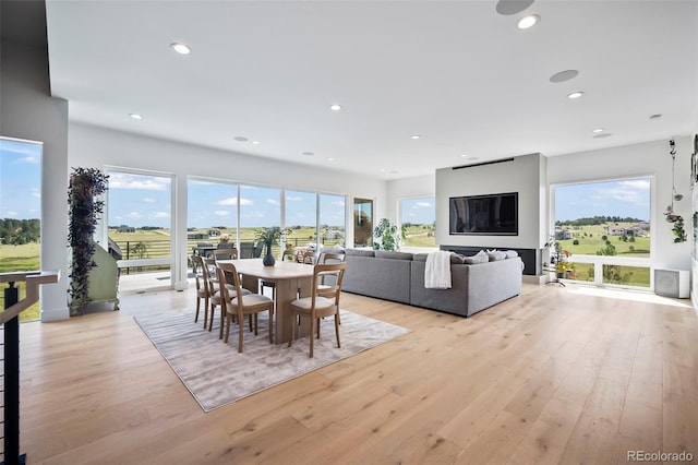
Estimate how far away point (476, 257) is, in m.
4.412
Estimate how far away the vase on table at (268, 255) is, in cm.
374.2
